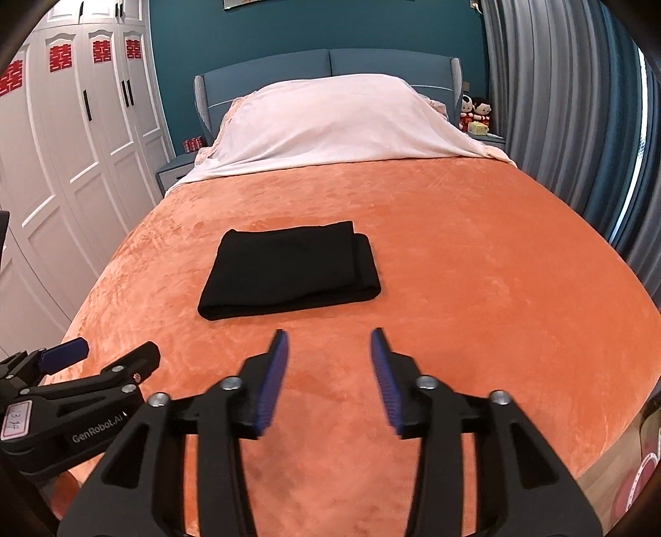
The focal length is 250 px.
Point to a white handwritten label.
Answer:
[16,419]

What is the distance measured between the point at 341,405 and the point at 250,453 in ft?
0.456

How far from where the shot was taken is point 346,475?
22.6cm

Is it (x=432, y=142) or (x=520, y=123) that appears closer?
(x=432, y=142)

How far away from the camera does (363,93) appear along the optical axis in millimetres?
947

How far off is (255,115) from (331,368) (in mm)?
1235

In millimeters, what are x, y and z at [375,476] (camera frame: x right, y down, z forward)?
(57, 245, 221)

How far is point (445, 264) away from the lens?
48.2cm

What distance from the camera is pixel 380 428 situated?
0.881 ft

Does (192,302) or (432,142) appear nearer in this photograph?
(192,302)

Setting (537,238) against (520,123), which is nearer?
(537,238)

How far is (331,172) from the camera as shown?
0.922m

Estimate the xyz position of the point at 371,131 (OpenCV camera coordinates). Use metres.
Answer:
(0.186, -0.582, 0.969)

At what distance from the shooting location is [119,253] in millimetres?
654

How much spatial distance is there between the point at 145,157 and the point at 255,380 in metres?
2.143

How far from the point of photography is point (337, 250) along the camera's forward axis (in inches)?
18.77

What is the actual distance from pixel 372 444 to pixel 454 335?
206 millimetres

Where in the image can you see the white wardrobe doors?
[82, 145]

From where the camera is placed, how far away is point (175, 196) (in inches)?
37.68
